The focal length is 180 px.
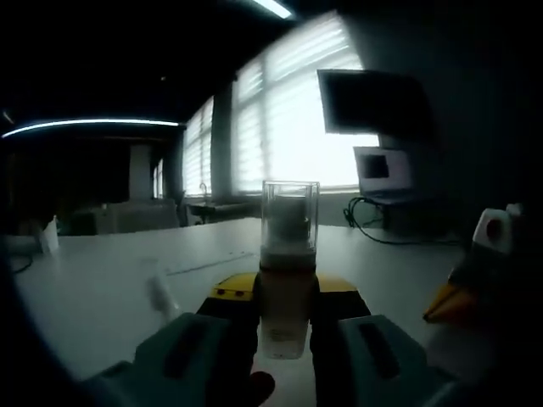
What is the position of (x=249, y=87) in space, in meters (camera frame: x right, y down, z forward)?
(-0.379, -1.455, 2.086)

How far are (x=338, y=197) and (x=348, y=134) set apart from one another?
600mm

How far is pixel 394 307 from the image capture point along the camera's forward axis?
18.3 centimetres

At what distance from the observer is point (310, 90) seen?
1.419 metres

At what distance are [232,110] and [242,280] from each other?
8.769 ft

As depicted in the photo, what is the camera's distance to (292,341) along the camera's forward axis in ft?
0.276

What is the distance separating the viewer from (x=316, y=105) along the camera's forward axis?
1384 millimetres

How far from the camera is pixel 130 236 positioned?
25.20 inches

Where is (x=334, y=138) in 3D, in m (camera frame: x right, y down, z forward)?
(0.443, -0.445, 1.295)

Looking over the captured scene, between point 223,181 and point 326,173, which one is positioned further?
point 223,181

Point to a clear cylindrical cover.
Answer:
(288, 263)

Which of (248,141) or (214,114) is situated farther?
(214,114)

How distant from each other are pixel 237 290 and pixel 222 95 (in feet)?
10.379

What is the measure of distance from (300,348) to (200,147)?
3602 millimetres

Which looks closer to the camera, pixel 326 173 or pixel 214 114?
pixel 326 173

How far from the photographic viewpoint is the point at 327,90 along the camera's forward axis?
2.472 feet

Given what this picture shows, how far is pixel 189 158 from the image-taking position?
3.594m

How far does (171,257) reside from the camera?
0.445 metres
